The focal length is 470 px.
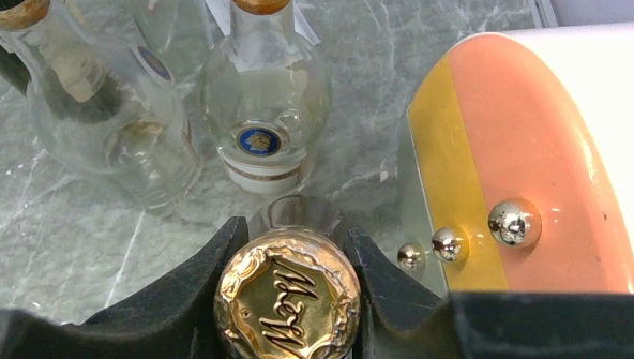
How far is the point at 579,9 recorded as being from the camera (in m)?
0.506

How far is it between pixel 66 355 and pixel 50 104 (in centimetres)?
25.0

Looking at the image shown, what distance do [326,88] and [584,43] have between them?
0.144 metres

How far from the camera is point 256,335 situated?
8.9 cm

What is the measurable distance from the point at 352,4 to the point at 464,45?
253 millimetres

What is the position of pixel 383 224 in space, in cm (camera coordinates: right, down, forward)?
(6.1, 4.1, 42.2)

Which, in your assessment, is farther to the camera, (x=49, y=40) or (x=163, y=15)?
(x=163, y=15)

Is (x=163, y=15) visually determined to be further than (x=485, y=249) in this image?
Yes

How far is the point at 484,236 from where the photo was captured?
0.837 feet

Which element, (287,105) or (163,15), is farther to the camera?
(163,15)

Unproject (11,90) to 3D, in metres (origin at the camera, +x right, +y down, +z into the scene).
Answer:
(-0.285, -0.083, 0.429)

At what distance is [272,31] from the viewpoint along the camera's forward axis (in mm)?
225

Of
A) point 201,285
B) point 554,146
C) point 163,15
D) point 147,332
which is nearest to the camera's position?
point 147,332

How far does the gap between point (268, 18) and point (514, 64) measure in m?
0.117

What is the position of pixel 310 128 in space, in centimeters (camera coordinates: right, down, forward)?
(-0.4, -3.2, 29.2)

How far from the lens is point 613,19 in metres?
0.461

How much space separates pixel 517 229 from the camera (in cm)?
20.8

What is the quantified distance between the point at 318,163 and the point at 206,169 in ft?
0.338

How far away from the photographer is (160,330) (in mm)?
65

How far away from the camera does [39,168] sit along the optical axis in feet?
1.349

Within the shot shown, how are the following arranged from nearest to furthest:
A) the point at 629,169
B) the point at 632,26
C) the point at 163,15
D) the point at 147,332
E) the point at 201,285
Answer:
the point at 147,332
the point at 201,285
the point at 629,169
the point at 632,26
the point at 163,15

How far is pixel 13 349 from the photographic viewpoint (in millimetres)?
38

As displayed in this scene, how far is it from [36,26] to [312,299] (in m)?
0.186
